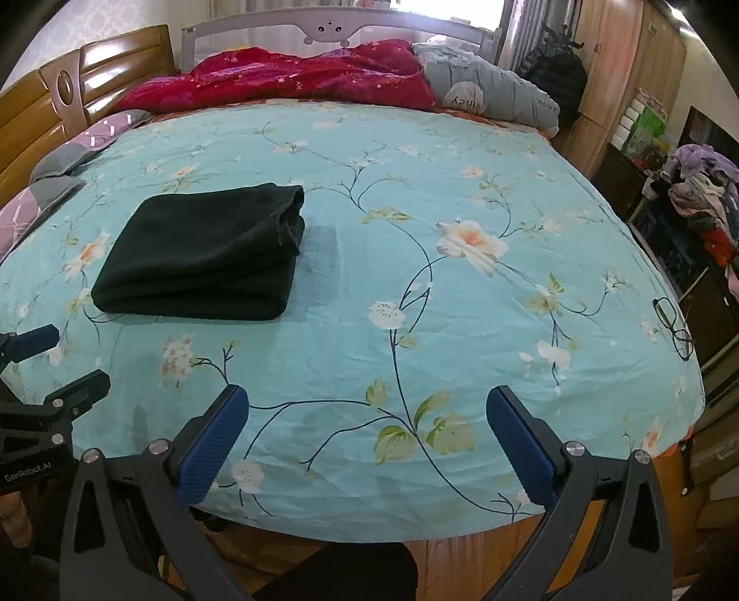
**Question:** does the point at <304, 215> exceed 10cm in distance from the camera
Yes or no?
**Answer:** Yes

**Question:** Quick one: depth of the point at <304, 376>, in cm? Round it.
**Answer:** 22cm

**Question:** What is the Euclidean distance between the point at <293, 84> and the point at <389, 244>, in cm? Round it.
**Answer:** 85cm

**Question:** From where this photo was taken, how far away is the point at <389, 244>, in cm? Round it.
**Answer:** 32cm

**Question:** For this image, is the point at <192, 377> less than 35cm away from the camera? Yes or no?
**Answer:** Yes

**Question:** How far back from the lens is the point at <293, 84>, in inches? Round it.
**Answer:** 29in

